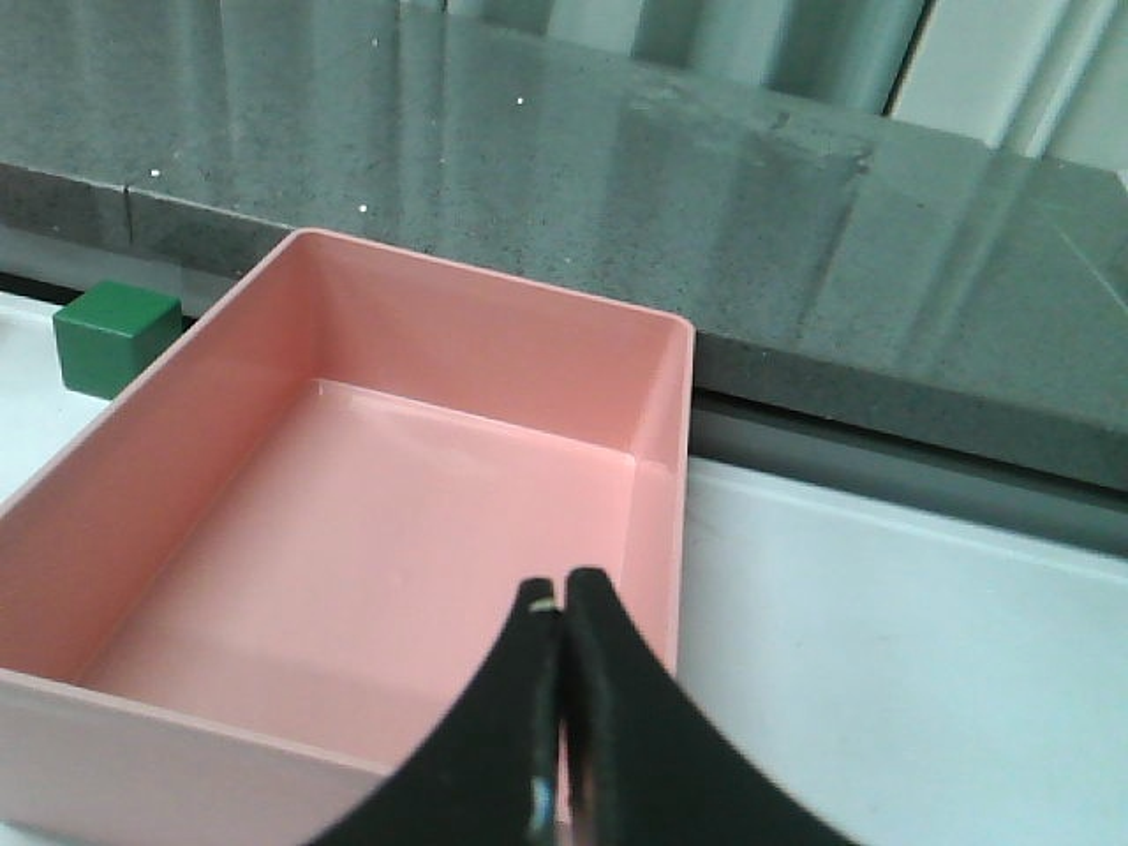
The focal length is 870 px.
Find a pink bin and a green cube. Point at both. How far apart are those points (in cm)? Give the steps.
Pink bin: at (259, 573), depth ≈ 41.8 cm
Green cube: at (111, 333), depth ≈ 48.7 cm
Difference across the image ≈ 16.0 cm
Depth difference = 48.7 - 41.8 = 6.9 cm
Straight-line distance = sqrt(difference across the image^2 + depth difference^2) = sqrt(16.0^2 + 6.9^2) = 17.4 cm
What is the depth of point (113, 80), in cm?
65.4
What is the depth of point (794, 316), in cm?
55.6
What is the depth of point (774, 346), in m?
0.518
